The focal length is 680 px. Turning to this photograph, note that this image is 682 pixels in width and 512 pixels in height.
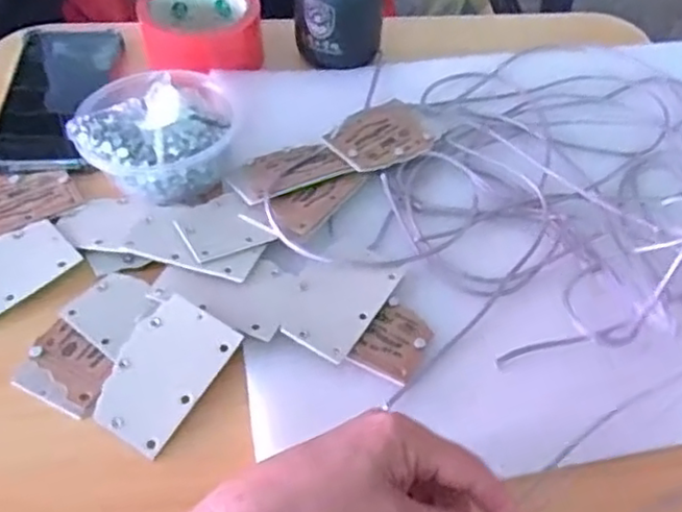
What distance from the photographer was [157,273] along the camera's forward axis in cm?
43.7

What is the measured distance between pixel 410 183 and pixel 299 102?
0.12m

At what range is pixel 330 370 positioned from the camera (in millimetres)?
392

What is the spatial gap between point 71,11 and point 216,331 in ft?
3.21

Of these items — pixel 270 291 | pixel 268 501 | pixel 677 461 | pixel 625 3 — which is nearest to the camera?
pixel 268 501

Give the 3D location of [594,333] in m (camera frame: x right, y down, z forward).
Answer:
(0.153, 0.046, 0.397)

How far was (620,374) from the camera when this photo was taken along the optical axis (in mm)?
381

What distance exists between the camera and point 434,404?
0.38 m

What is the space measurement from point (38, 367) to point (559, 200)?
358mm

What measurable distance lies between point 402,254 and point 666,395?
18.3cm

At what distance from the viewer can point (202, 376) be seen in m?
0.39

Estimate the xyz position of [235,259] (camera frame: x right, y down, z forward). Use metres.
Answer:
(-0.067, 0.003, 0.436)

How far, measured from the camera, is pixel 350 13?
56.4 centimetres

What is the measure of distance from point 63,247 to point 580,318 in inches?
13.13

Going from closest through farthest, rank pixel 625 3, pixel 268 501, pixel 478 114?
1. pixel 268 501
2. pixel 478 114
3. pixel 625 3

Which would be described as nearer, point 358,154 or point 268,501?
point 268,501

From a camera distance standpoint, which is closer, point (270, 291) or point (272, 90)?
point (270, 291)

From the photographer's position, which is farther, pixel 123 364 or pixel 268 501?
pixel 123 364

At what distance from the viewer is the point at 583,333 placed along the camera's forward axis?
0.40 metres

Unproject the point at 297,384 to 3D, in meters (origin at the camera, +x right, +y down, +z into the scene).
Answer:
(-0.025, 0.074, 0.387)

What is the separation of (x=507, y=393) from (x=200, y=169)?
25.1cm

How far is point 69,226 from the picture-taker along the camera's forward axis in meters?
0.47

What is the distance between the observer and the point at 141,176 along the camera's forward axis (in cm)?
45.8
